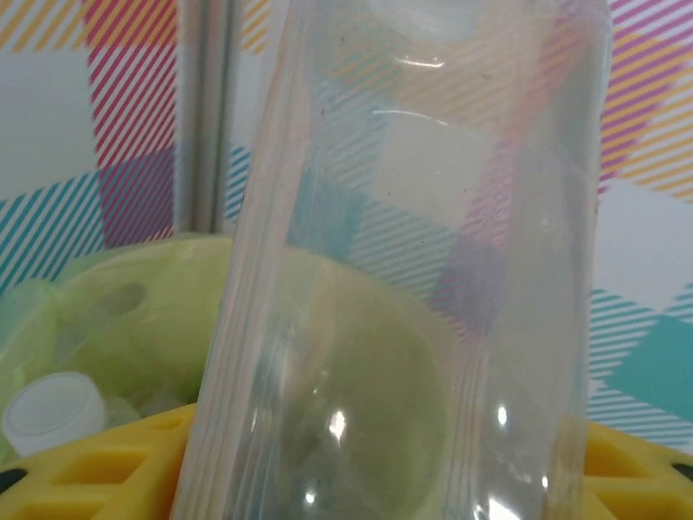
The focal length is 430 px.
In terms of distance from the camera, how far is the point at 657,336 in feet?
1.146

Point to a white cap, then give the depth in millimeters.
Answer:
(46,406), 174 millimeters

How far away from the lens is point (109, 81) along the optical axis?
30.3 centimetres

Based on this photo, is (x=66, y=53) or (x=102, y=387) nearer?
(x=66, y=53)

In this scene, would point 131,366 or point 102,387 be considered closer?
point 102,387

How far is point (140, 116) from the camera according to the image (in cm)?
34.2

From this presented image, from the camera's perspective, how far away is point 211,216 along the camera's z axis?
450mm

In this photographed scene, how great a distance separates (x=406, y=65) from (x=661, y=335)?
31.4 centimetres

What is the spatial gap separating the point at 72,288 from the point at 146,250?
62 mm

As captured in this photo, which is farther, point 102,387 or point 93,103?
point 102,387

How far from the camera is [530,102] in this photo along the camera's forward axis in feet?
0.684

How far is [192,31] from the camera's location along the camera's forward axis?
0.344 metres

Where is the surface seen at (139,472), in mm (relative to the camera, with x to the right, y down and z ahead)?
(-30, 31, 62)

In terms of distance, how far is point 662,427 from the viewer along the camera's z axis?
1.260ft

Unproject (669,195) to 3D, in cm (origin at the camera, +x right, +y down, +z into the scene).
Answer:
(23.7, -4.7, 30.2)

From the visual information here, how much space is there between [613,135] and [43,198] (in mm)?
403

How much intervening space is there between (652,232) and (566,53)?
0.612 ft

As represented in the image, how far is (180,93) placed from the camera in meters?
0.370
